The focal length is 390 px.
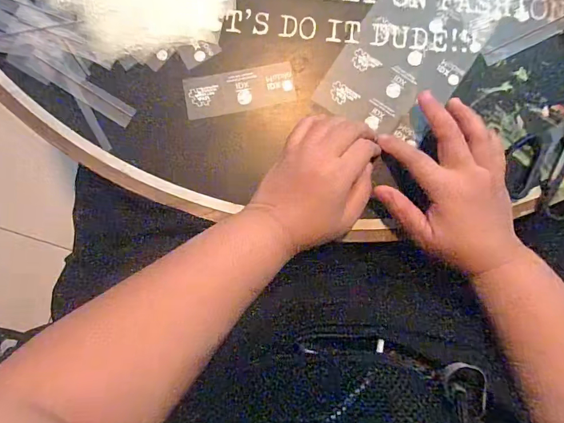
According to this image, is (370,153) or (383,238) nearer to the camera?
(370,153)

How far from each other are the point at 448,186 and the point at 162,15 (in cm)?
30.1

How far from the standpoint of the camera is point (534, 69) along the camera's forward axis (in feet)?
1.222

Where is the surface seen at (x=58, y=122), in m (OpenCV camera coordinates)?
(-0.209, -0.084, 0.356)

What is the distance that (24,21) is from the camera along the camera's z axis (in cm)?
35.3

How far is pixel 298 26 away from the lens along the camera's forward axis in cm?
36.6

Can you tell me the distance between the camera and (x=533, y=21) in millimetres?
373

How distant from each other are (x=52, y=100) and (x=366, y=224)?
1.025ft

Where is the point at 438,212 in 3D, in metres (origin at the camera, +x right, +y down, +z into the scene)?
(0.130, 0.001, 0.332)

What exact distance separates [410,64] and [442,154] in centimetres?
9.7

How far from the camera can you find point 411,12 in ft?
1.214

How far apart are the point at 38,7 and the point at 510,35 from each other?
1.463 ft

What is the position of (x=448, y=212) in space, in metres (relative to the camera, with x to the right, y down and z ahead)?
(0.139, 0.001, 0.331)

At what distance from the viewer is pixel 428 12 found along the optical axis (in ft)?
1.212

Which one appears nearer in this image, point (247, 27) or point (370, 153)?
point (370, 153)

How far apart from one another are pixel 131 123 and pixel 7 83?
0.395ft

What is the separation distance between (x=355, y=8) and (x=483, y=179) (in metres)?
0.197

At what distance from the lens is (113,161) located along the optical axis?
0.360 metres

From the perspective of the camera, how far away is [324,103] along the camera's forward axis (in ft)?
1.197

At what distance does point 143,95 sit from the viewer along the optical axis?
0.360 metres

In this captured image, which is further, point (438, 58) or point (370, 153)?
point (438, 58)
